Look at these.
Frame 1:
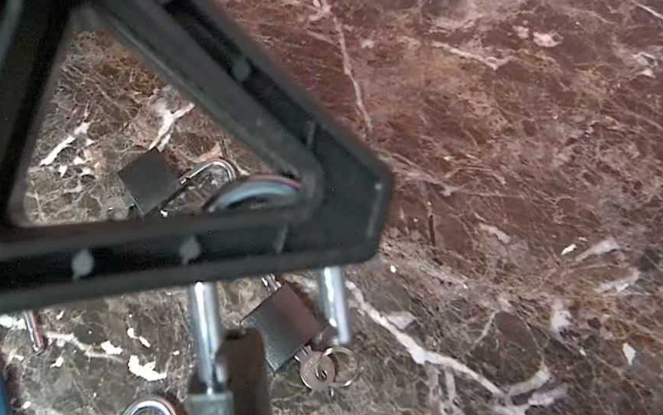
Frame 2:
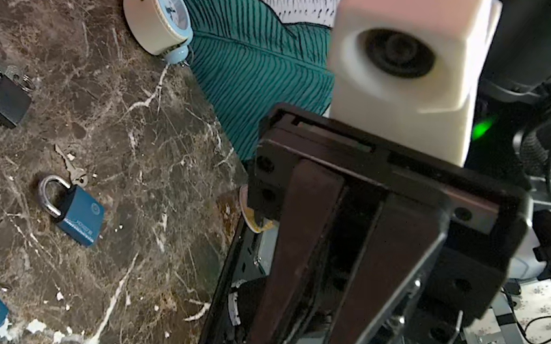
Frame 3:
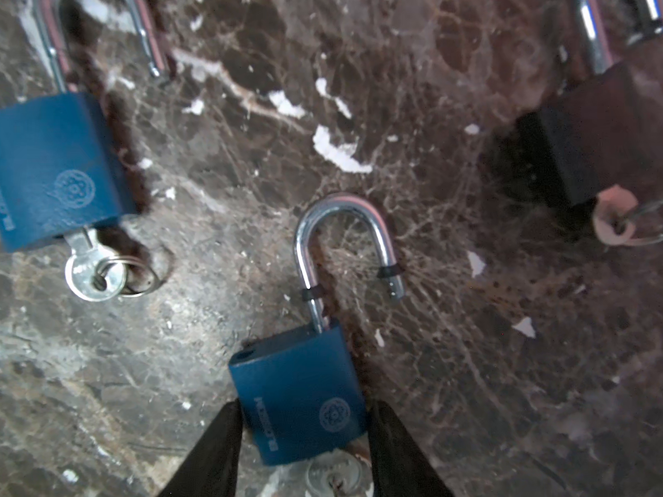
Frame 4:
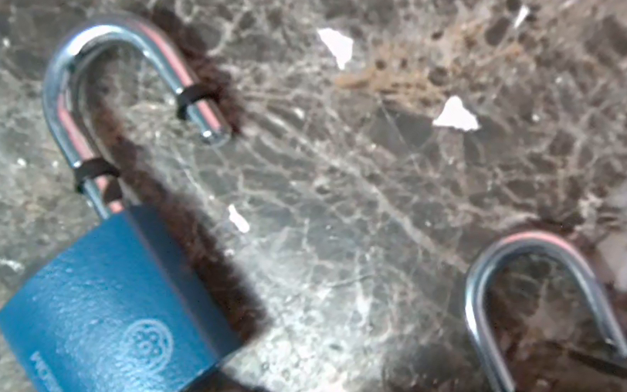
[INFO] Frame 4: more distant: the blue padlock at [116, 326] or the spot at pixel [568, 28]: blue padlock at [116, 326]
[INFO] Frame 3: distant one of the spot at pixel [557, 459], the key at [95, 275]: spot at pixel [557, 459]
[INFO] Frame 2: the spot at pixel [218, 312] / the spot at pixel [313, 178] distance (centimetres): 40.7
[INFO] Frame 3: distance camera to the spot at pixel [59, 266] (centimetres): 8.6
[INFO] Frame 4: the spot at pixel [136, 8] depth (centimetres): 12.9
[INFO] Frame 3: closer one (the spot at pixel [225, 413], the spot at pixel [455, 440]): spot at pixel [225, 413]
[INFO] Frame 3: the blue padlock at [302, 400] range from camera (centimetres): 8.3
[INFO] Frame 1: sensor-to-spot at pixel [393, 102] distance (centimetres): 32.9
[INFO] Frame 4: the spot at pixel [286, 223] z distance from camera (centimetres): 11.5
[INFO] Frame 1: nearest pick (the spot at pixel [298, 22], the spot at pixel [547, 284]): spot at pixel [547, 284]
